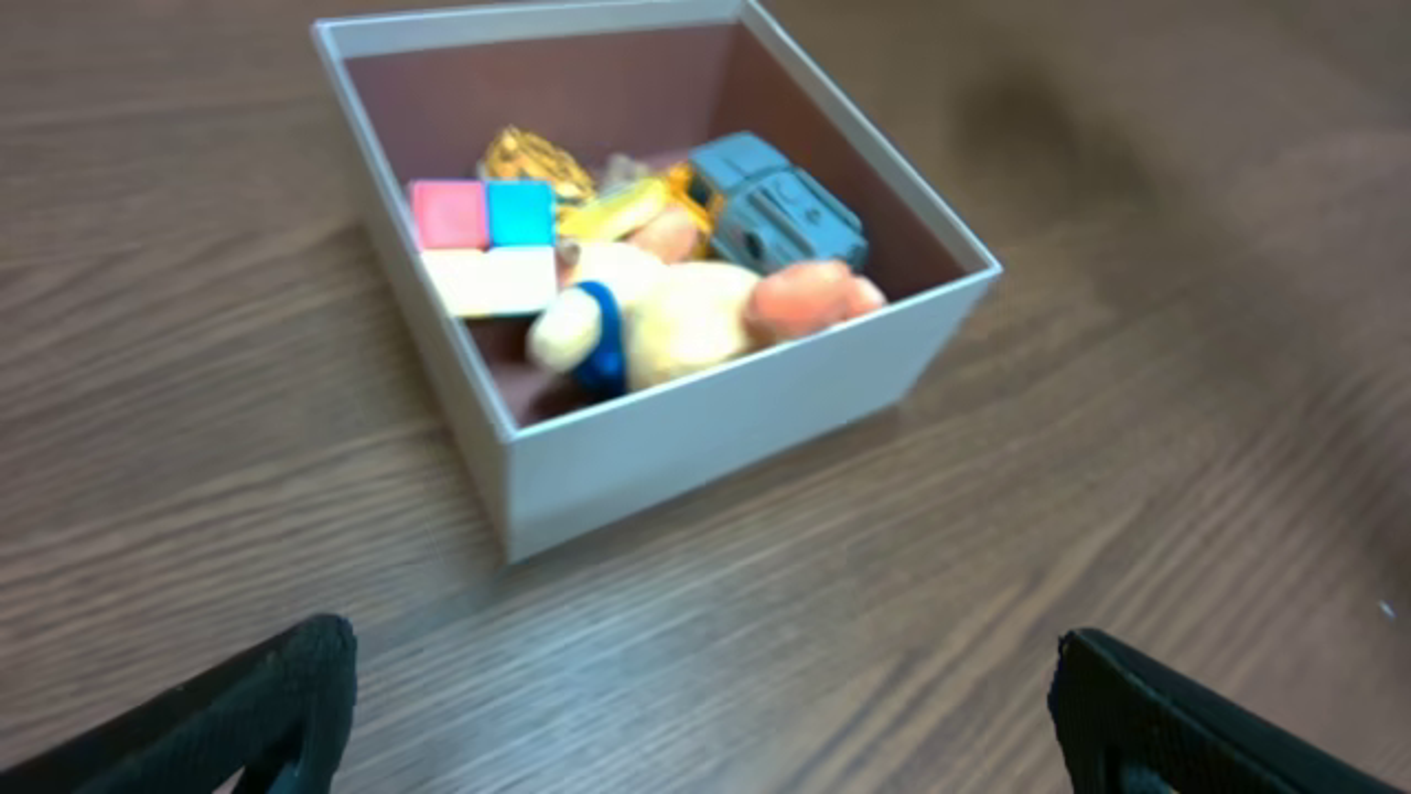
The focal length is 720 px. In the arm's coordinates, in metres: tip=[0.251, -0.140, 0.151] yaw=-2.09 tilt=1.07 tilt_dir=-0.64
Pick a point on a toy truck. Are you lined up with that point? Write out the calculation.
Toy truck: at (777, 221)
Spot straight below the gripper: (594, 784)
Offset right in the image ≈ 0.047 m
Offset up in the image ≈ 0.193 m
Image right, in the arm's axes = (cos(yaw), sin(yaw)) = (cos(-2.09), sin(-2.09)) = (-0.496, -0.868)
Image up, in the arm's axes = (-sin(yaw), cos(yaw)) = (0.868, -0.496)
Move = offset right × image right + offset up × image up = 0.047 × (-0.496, -0.868) + 0.193 × (0.868, -0.496) = (0.144, -0.137) m
Target = tip + move = (0.251, -0.140) + (0.144, -0.137) = (0.395, -0.277) m
Distance to move = √(0.144² + (-0.137)²) = 0.199 m
Lined up (within 0.02 m)? 0.199 ≥ 0.02, so no
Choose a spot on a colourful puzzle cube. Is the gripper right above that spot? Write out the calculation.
Colourful puzzle cube: at (448, 199)
Spot straight below the gripper: (594, 784)
Offset right in the image ≈ -0.075 m
Offset up in the image ≈ 0.175 m
Image right, in the arm's axes = (cos(yaw), sin(yaw)) = (cos(-2.09), sin(-2.09)) = (-0.496, -0.868)
Image up, in the arm's axes = (-sin(yaw), cos(yaw)) = (0.868, -0.496)
Move = offset right × image right + offset up × image up = -0.075 × (-0.496, -0.868) + 0.175 × (0.868, -0.496) = (0.189, -0.022) m
Target = tip + move = (0.251, -0.140) + (0.189, -0.022) = (0.440, -0.162) m
Distance to move = √(0.189² + (-0.022)²) = 0.190 m
Lined up (within 0.02 m)? 0.190 ≥ 0.02, so no
